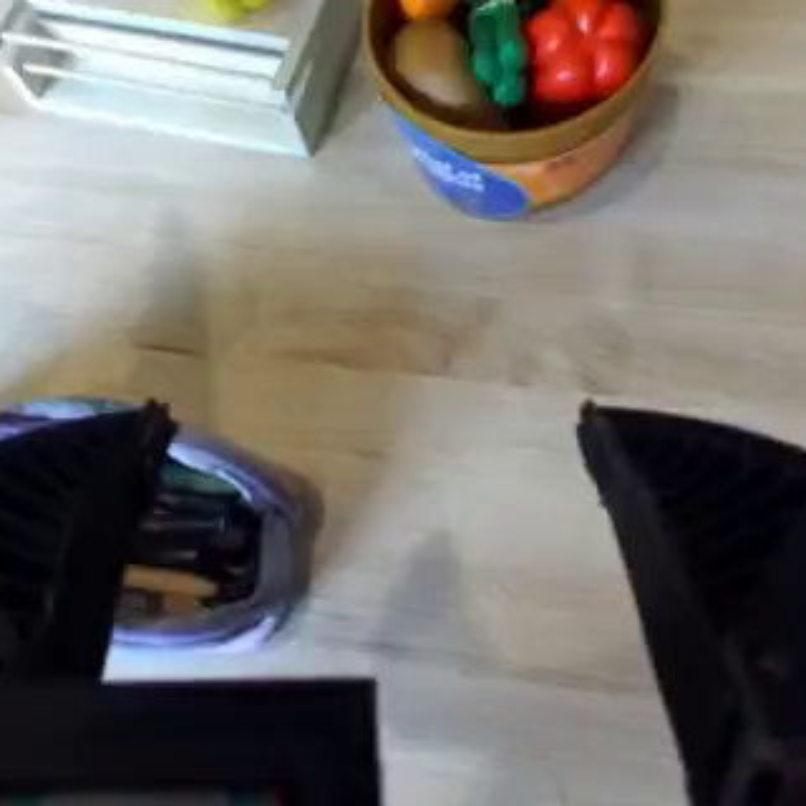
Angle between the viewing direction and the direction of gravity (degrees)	18
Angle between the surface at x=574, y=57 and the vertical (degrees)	60
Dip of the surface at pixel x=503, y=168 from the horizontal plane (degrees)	86
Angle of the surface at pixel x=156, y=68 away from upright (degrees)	19
